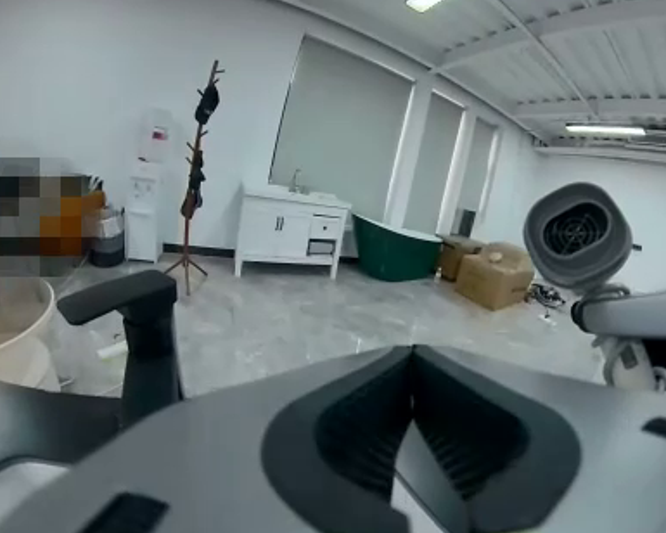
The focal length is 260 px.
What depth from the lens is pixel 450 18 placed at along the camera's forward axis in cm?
162.5

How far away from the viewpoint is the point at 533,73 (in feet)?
6.304

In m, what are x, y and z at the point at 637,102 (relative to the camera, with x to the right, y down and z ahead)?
(3.295, -1.754, 1.242)

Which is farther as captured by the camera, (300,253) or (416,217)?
(416,217)

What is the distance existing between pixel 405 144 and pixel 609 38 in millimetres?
2517

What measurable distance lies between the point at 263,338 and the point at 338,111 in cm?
238.7

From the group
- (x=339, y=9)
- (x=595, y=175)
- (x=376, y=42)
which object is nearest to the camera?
(x=339, y=9)

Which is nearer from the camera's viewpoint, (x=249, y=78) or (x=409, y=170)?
(x=249, y=78)

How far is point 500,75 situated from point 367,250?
2.830 metres

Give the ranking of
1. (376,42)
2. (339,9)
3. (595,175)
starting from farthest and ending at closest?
1. (595,175)
2. (376,42)
3. (339,9)

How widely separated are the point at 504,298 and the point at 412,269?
107.9 cm

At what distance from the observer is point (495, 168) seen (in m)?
3.512

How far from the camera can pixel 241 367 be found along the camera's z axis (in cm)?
137.9

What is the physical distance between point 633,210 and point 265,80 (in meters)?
5.522

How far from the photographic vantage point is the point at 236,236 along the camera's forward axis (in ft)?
8.858

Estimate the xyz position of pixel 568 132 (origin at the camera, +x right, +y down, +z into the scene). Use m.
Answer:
(4.039, -2.302, 2.950)

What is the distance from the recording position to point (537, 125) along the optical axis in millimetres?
3182

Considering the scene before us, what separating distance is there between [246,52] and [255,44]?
12.5cm

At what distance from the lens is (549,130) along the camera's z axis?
3.211 metres

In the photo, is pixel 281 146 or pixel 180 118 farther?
pixel 281 146

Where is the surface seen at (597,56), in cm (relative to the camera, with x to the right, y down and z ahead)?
(234.0, -192.7, 109.2)

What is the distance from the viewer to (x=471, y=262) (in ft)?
8.430

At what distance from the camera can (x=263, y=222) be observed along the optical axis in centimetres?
226.5
